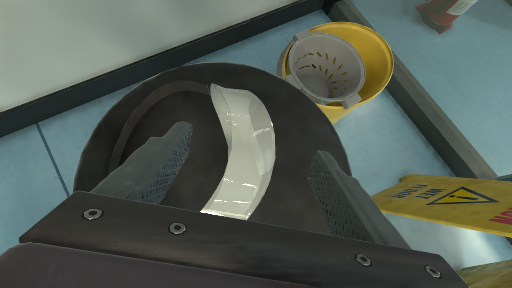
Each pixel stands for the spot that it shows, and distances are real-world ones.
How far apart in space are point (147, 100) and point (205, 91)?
6.5cm

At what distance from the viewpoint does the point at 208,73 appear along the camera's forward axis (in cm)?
33.4

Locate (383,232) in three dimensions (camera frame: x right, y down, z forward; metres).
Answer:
(0.051, 0.036, 0.104)

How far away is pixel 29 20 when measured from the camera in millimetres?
565

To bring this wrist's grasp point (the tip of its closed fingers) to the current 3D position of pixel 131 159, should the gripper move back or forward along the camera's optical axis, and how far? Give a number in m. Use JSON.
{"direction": "back", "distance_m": 0.072}

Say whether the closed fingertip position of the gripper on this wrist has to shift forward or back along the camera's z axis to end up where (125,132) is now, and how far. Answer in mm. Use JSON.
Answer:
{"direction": "forward", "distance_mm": 94}

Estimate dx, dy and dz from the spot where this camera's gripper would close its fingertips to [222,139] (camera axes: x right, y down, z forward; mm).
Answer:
(-37, -11, 122)

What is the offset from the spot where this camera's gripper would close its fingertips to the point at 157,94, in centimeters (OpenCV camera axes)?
(-10.8, -6.1, 10.4)

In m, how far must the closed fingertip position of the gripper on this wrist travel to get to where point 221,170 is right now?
0.118

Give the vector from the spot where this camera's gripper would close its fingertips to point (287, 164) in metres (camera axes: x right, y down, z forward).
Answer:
(0.040, 0.019, 0.124)

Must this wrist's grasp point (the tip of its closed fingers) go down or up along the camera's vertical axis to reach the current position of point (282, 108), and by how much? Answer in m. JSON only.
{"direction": "up", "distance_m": 0.052}

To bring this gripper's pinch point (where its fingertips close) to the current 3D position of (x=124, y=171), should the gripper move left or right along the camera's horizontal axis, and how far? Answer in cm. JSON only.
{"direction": "left", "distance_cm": 5.0}

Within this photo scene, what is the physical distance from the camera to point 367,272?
0.066 m

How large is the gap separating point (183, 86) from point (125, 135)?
0.083m

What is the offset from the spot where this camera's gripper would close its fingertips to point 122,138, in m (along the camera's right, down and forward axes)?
(-0.140, -0.012, 0.091)

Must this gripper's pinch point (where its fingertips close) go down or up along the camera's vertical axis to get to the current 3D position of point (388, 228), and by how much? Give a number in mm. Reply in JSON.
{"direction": "down", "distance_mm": 29}

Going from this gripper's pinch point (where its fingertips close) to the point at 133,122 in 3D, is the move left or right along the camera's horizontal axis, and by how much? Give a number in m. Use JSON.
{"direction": "left", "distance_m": 0.134}

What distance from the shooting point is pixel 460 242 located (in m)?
0.910

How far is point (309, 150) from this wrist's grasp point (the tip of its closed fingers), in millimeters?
152
